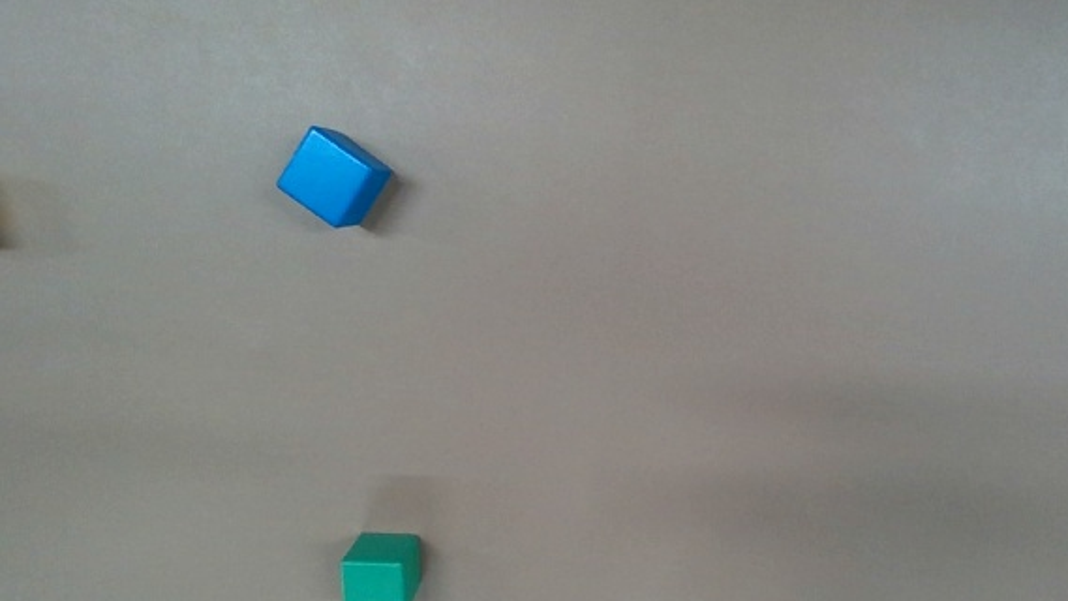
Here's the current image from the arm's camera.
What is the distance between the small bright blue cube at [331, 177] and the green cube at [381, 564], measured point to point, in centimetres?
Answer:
Approximately 29.4 cm.
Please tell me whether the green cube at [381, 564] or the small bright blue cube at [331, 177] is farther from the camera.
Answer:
The green cube.
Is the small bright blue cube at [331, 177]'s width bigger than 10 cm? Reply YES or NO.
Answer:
NO.
